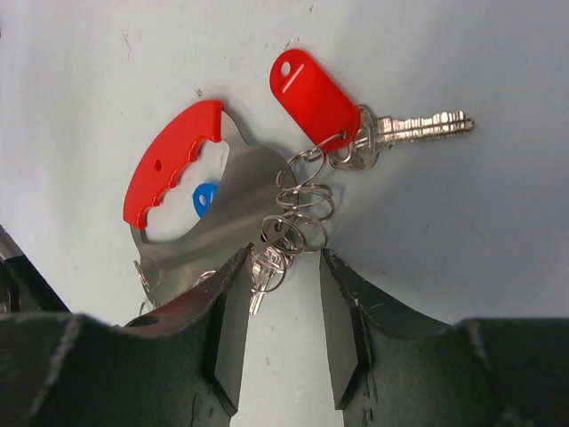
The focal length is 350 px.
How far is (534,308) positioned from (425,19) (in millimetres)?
102

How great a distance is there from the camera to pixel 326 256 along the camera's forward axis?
0.427 ft

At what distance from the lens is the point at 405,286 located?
0.135m

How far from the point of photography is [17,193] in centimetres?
34.8

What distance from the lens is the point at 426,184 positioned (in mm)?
124

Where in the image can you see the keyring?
(244, 191)

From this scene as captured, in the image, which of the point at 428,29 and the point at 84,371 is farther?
the point at 428,29

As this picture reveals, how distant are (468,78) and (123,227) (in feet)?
0.743

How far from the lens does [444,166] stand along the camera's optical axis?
0.120m

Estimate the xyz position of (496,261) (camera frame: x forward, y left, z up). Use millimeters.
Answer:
(116, -70, -15)

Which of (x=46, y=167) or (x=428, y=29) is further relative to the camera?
(x=46, y=167)

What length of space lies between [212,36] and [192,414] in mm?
161

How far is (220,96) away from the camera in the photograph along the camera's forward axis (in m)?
0.171

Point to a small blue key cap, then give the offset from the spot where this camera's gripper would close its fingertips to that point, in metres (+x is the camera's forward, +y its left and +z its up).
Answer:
(206, 197), offset (0.033, 0.042, 0.026)

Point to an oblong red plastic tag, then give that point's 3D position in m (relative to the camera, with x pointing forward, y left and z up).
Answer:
(333, 102), at (0.134, -0.017, 0.043)

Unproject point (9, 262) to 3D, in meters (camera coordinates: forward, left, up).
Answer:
(0.404, 0.328, -0.056)

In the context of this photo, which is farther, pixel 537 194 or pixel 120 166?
pixel 120 166

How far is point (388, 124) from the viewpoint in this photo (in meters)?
0.127

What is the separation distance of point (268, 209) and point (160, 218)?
9.1 centimetres

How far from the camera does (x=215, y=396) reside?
0.252 ft
